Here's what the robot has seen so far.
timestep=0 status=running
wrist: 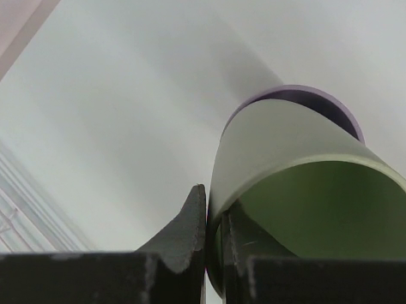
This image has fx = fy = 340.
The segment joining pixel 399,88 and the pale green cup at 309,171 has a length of 19.8 centimeters.
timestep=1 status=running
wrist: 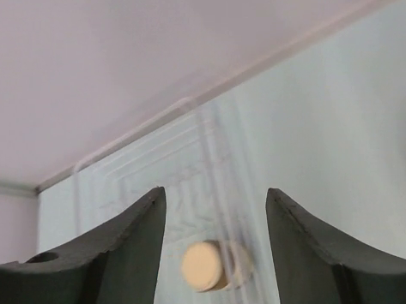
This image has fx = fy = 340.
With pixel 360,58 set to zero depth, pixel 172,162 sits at 17.9 centimeters.
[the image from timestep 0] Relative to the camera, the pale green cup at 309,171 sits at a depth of 18.3 centimeters.
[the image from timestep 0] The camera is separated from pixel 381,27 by 31.1 centimeters.
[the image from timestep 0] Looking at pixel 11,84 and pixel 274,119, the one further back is pixel 11,84.
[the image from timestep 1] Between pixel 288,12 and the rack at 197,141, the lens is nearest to pixel 288,12.
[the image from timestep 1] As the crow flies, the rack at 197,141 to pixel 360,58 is 31.3 centimeters.
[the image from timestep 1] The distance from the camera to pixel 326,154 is 48.7 centimeters.
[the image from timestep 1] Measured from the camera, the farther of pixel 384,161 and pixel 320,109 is pixel 320,109.
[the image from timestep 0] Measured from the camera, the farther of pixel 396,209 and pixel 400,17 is pixel 400,17.
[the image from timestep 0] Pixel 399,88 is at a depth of 31.3 centimeters.
